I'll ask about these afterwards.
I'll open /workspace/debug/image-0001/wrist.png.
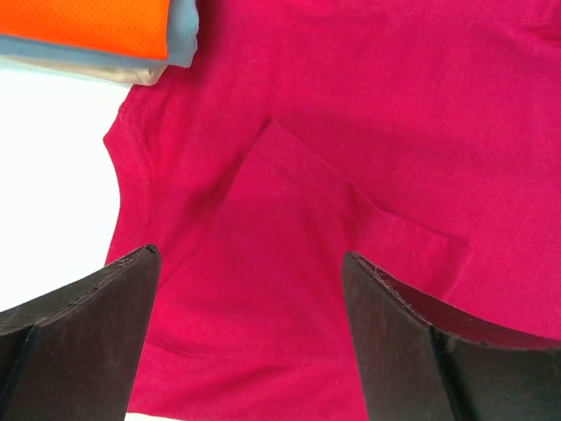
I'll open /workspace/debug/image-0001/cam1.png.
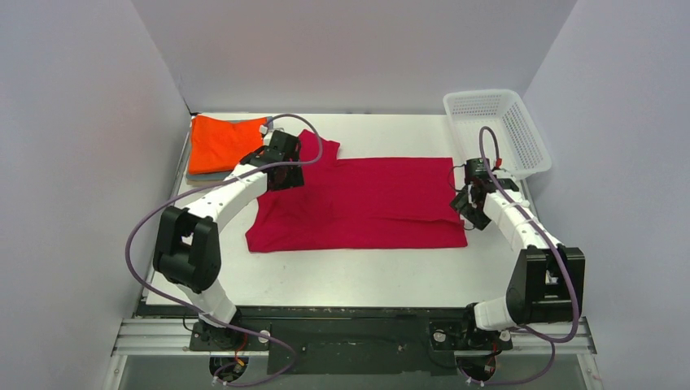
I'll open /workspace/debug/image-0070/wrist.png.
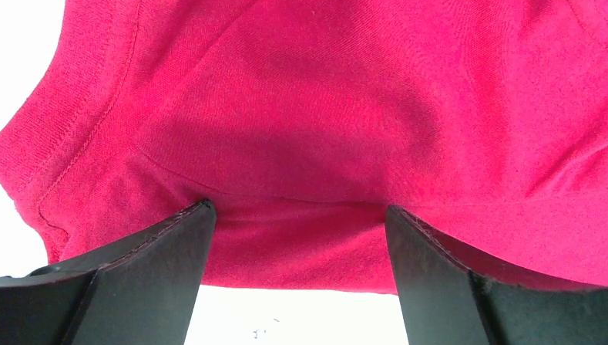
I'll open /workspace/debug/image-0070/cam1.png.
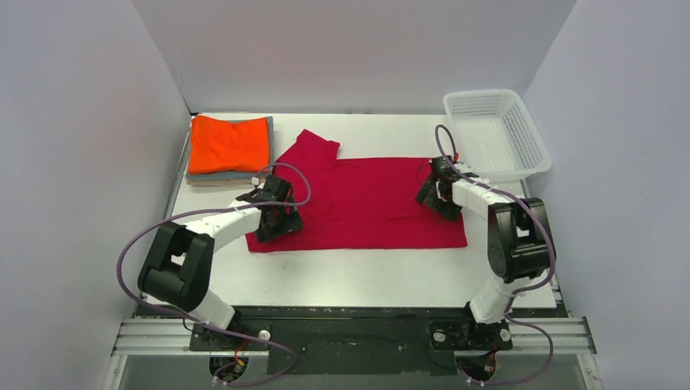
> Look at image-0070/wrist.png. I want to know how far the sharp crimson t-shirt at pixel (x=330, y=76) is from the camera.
That's 12.7 centimeters.
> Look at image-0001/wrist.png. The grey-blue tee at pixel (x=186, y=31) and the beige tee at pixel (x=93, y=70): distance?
I'd say 5.6 centimeters.
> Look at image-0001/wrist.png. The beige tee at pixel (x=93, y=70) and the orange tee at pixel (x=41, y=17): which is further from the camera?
That would be the beige tee.
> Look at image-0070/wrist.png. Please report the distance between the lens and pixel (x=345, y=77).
Approximately 12.8 centimeters.
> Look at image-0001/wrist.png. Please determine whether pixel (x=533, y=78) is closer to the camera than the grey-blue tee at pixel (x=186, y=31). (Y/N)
N
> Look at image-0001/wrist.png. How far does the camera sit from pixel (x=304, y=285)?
Its depth is about 25.6 centimeters.
